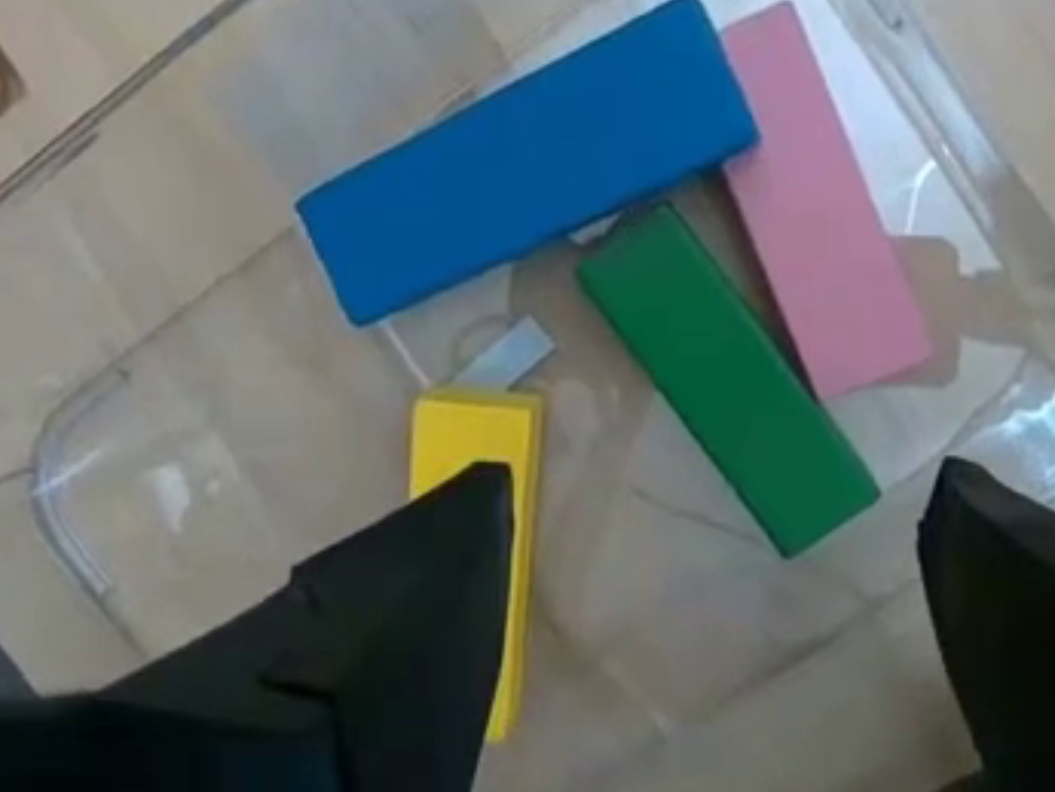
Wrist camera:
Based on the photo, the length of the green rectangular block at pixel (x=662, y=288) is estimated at 7.5 cm.
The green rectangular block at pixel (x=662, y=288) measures 2.3 cm across.
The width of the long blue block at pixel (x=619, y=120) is 2.9 cm.
